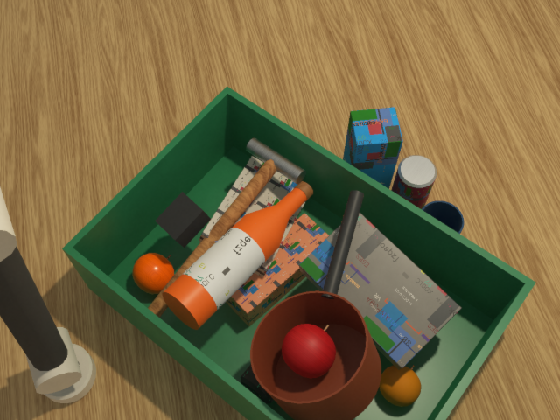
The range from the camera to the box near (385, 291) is 41 inches.
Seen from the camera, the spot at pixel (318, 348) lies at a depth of 38 inches.
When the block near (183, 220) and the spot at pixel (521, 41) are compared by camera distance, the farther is the spot at pixel (521, 41).
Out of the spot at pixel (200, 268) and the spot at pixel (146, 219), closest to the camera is the spot at pixel (200, 268).
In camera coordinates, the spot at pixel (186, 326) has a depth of 46 inches.
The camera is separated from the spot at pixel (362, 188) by 44 inches.
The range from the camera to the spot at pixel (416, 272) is 41 inches.
